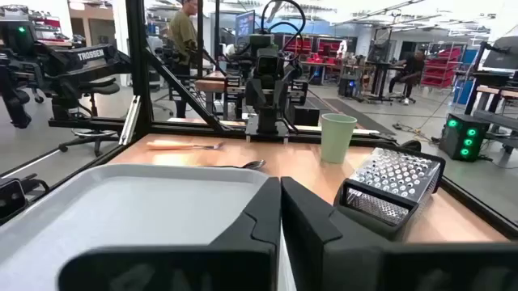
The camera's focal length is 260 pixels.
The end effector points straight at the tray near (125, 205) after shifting 21.9 cm to the left and 17.4 cm down.
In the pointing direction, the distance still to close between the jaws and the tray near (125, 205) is 25.1 cm.
